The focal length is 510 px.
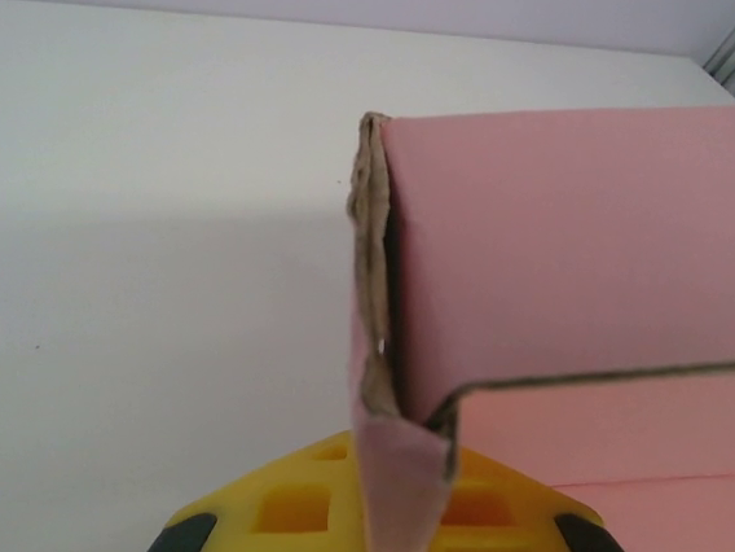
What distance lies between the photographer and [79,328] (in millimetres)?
254

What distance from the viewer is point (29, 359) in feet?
0.781

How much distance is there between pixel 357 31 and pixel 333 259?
28.8cm

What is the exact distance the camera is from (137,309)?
0.269 meters

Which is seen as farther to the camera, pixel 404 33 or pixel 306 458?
pixel 404 33

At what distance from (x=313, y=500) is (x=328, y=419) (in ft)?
0.638

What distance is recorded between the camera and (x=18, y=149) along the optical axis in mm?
309

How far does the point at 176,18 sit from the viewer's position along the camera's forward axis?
42.8 centimetres

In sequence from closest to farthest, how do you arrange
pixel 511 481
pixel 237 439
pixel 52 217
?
pixel 511 481, pixel 237 439, pixel 52 217

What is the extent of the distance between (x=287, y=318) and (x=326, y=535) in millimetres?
235

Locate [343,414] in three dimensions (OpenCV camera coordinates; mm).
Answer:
(-13, 72, 265)

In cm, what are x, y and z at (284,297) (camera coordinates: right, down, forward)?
(-4.9, 1.3, 30.0)

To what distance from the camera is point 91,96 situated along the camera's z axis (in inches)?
13.86

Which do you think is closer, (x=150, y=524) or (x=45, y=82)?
(x=150, y=524)

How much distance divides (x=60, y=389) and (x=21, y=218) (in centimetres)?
11.1

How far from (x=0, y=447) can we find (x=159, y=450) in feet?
0.209

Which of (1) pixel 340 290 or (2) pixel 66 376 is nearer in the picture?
(2) pixel 66 376

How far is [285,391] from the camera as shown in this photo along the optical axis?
26.4 centimetres

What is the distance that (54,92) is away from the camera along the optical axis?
0.344 m

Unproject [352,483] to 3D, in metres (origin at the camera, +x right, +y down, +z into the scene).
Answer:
(-0.002, 0.029, 0.071)

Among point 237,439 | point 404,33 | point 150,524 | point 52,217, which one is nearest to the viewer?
point 150,524

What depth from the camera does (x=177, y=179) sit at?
13.05 inches

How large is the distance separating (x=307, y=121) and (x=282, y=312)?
0.591 ft
